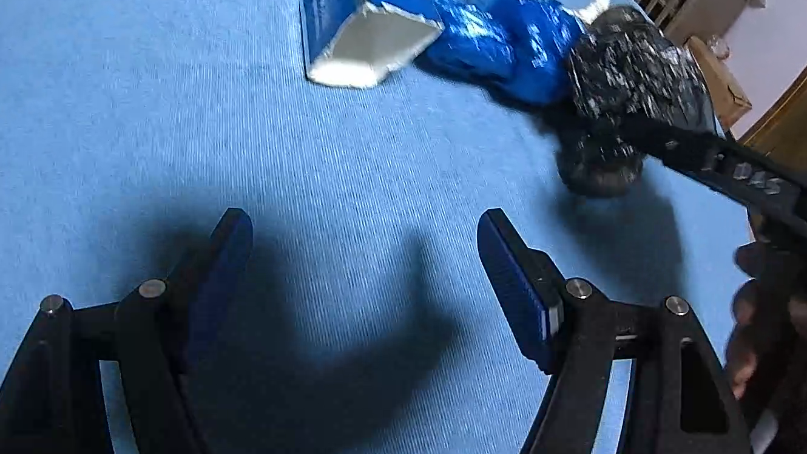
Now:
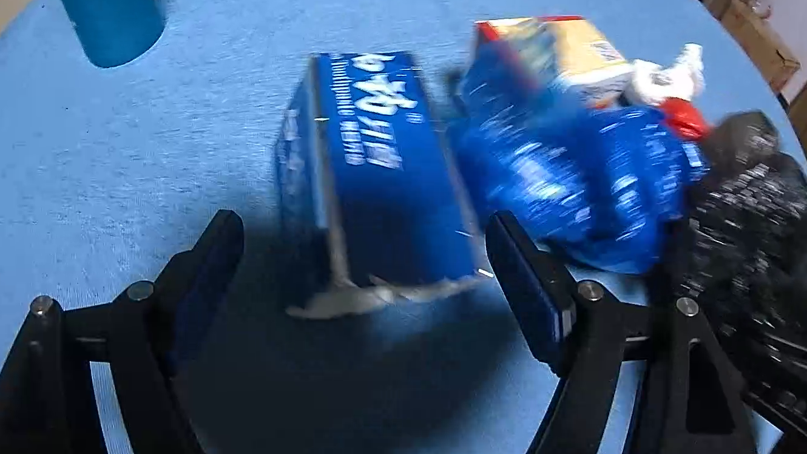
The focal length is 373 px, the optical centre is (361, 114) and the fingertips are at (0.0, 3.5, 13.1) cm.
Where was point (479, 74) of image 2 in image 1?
out of view
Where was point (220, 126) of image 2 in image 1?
out of view
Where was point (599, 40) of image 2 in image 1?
out of view
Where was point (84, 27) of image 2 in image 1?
out of view
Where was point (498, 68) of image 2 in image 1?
out of view
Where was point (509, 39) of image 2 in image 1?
out of view
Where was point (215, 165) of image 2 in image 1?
[258, 2]
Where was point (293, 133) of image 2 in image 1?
out of view
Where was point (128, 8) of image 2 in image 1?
out of view
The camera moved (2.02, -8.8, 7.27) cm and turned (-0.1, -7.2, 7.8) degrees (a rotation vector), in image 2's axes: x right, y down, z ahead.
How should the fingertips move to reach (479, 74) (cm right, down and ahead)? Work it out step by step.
Match in image 1: out of view, so can't triangulate
Depth: about 14.6 cm
Right of the camera: about 4.8 cm
Down from the camera: about -1.6 cm
Offset = (right, down, depth) - fingertips = (4.8, -1.6, 14.6) - (0.0, 3.5, 13.1) = (4.8, -5.1, 1.5) cm
Between the fingers? no
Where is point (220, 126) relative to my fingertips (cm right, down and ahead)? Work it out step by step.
Match in image 1: out of view, so can't triangulate
Depth: about 17.9 cm
Right of the camera: about -7.1 cm
Down from the camera: about 0.6 cm
Offset = (right, down, depth) - fingertips = (-7.1, 0.6, 17.9) - (0.0, 3.5, 13.1) = (-7.1, -2.9, 4.8) cm
Between the fingers? no
